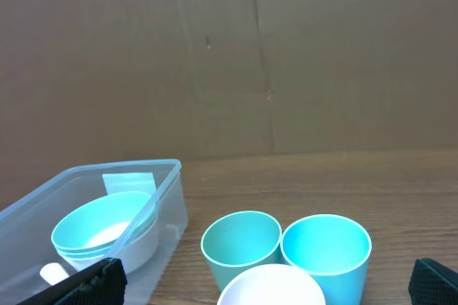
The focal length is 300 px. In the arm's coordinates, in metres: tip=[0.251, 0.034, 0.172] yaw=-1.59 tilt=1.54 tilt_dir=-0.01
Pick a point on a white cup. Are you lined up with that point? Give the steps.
White cup: pixel (271, 300)
Where the gripper would land, going straight down: below the image
Gap right in the image ≈ -0.009 m
Gap up in the image ≈ 0.086 m
Image right, in the arm's axes = (cos(yaw), sin(yaw)) = (cos(-1.59), sin(-1.59)) = (-0.019, -1.000)
Image up, in the arm's axes = (-sin(yaw), cos(yaw)) = (1.000, -0.019)
Move = gap right × image right + gap up × image up = -0.009 × (-0.019, -1.000) + 0.086 × (1.000, -0.019) = (0.086, 0.007) m
Goal = tip + move = (0.251, 0.034) + (0.086, 0.007) = (0.337, 0.041) m
Length of the move = √(0.086² + 0.007²) = 0.086 m
Lined up (within 0.02 m)? 0.086 ≥ 0.02, so no
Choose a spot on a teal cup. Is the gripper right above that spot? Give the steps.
Teal cup: pixel (326, 245)
Where the gripper would land, going straight down: below the image
Gap right in the image ≈ 0.045 m
Gap up in the image ≈ 0.162 m
Image right, in the arm's axes = (cos(yaw), sin(yaw)) = (cos(-1.59), sin(-1.59)) = (-0.019, -1.000)
Image up, in the arm's axes = (-sin(yaw), cos(yaw)) = (1.000, -0.019)
Move = gap right × image right + gap up × image up = 0.045 × (-0.019, -1.000) + 0.162 × (1.000, -0.019) = (0.161, -0.048) m
Goal = tip + move = (0.251, 0.034) + (0.161, -0.048) = (0.412, -0.014) m
Length of the move = √(0.161² + (-0.048)²) = 0.168 m
Lined up (within 0.02 m)? 0.168 ≥ 0.02, so no
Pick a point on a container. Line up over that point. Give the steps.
Container: pixel (11, 247)
Where the gripper would land, going straight down: below the image
Gap right in the image ≈ -0.313 m
Gap up in the image ≈ 0.196 m
Image right, in the arm's axes = (cos(yaw), sin(yaw)) = (cos(-1.59), sin(-1.59)) = (-0.019, -1.000)
Image up, in the arm's axes = (-sin(yaw), cos(yaw)) = (1.000, -0.019)
Move = gap right × image right + gap up × image up = -0.313 × (-0.019, -1.000) + 0.196 × (1.000, -0.019) = (0.202, 0.309) m
Goal = tip + move = (0.251, 0.034) + (0.202, 0.309) = (0.453, 0.343) m
Length of the move = √(0.202² + 0.309²) = 0.369 m
Already lined up (within 0.02 m)? 0.369 ≥ 0.02, so no
